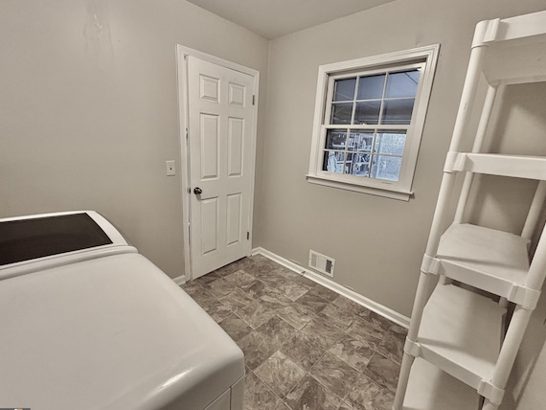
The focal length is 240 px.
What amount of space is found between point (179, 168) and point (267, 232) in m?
1.29

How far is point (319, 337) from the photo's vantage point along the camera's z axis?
172 centimetres

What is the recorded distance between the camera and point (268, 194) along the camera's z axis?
274 centimetres

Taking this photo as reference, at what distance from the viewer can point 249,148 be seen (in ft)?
8.14

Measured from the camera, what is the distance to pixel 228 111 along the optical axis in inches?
86.1

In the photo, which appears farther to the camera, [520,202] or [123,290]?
[520,202]

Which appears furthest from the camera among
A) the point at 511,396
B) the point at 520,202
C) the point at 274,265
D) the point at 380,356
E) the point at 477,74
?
the point at 274,265

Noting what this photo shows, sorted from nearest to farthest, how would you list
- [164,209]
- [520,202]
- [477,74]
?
[477,74] < [520,202] < [164,209]

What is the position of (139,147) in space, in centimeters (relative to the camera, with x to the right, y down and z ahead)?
(-101, -44, 174)

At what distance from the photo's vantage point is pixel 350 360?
1560mm

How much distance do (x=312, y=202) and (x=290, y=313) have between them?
1.03m

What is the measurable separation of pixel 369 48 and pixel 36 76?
217 cm

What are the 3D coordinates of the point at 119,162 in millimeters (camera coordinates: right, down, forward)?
(-1116, -311, 1673)

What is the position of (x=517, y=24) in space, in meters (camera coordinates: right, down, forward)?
(0.74, -0.55, 0.72)

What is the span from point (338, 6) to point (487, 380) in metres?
2.29

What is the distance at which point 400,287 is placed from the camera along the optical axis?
1891 millimetres

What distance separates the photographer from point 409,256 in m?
1.81

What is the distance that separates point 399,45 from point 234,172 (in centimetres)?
170

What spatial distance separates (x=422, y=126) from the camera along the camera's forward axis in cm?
164

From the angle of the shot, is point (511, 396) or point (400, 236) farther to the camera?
point (400, 236)

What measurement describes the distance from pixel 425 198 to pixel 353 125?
32.3 inches

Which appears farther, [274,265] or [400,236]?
[274,265]

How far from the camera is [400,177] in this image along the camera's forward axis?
1794mm
